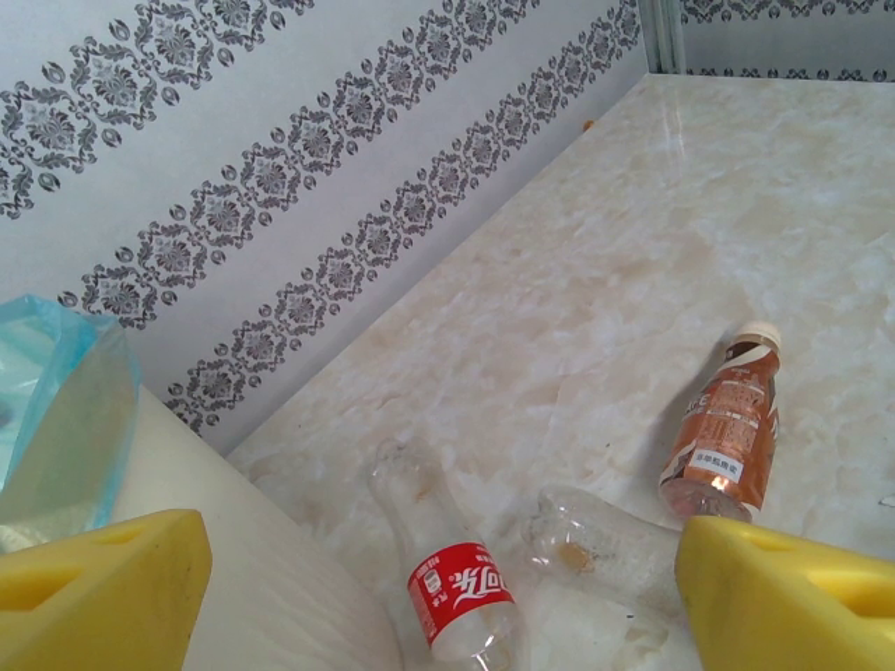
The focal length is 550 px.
Suppose someone exchanges the positions of the red-label bottle located at (455,589) and the brown-label bottle located at (727,427); where would the red-label bottle located at (455,589) sit relative to the brown-label bottle located at (727,427) in the photo, left or right?
(A) left (B) right
B
Turn the image a quarter turn anticlockwise: which of the red-label bottle located at (455,589) or the brown-label bottle located at (727,427) is then nearer the left-hand edge?
(A) the brown-label bottle (B) the red-label bottle
A
If you convert top-origin pixel y to y-up coordinates using y' = height - y, which has the larger y', the red-label bottle located at (455,589) or the brown-label bottle located at (727,427)?
(A) the red-label bottle (B) the brown-label bottle
B
To make the red-label bottle located at (455,589) bump the brown-label bottle located at (727,427) by a sideways shove, should the shove go rightward or leftward, as the camera sees it?
(A) leftward (B) rightward
B
Moving the blue-green bag located at (56,406) away from the photo's centre by pushing: which side is the pusher on, right or left?
(A) left (B) right
B
